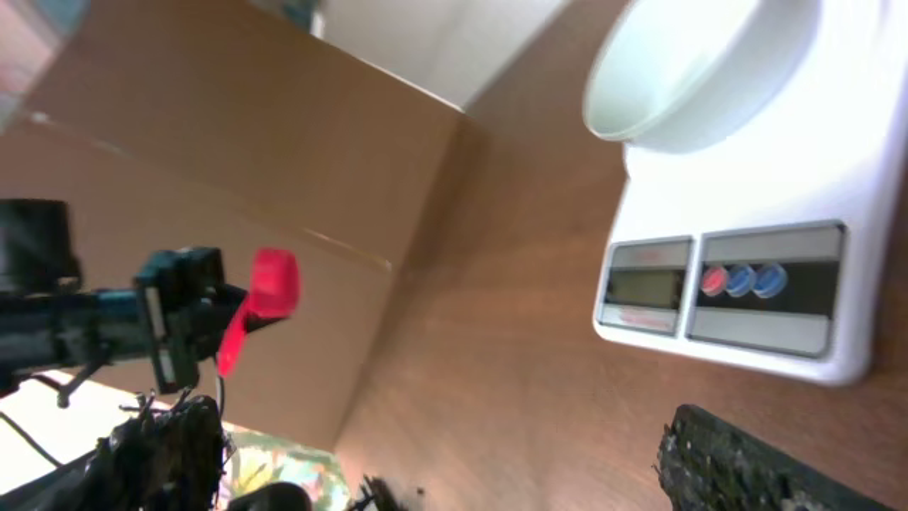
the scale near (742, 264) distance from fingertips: 188 mm.
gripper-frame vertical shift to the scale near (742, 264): 24 mm down.
